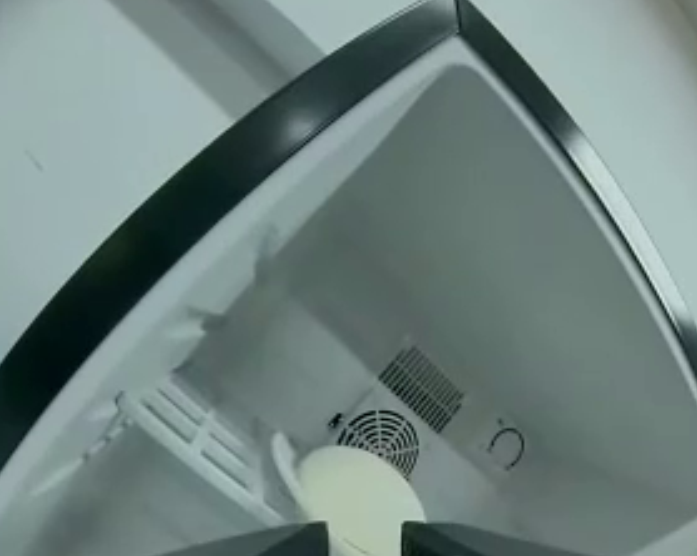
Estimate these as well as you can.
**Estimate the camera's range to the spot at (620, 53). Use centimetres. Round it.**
Roughly 90 centimetres.

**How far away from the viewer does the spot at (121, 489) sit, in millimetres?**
Roughly 264 millimetres.

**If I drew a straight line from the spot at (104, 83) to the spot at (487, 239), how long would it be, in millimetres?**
Roughly 820 millimetres.

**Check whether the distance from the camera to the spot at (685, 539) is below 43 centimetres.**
Yep.

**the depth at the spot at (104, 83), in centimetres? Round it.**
Roughly 67 centimetres.

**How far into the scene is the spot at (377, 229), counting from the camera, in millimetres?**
Roughly 285 millimetres.

